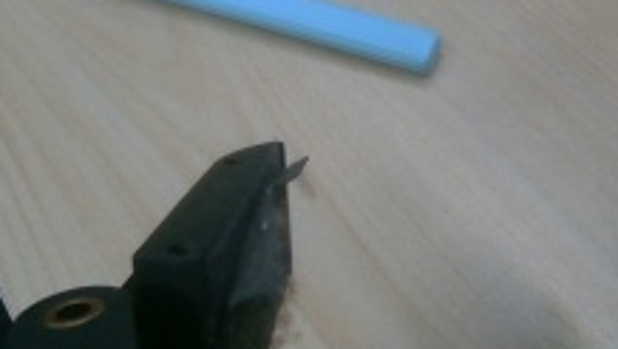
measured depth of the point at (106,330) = 7 centimeters.
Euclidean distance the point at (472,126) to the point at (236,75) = 7 centimeters.
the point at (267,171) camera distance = 9 centimeters.
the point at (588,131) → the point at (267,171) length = 10 centimeters.
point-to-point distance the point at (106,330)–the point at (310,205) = 9 centimeters.
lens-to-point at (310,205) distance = 15 centimeters.
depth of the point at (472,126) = 15 centimeters.
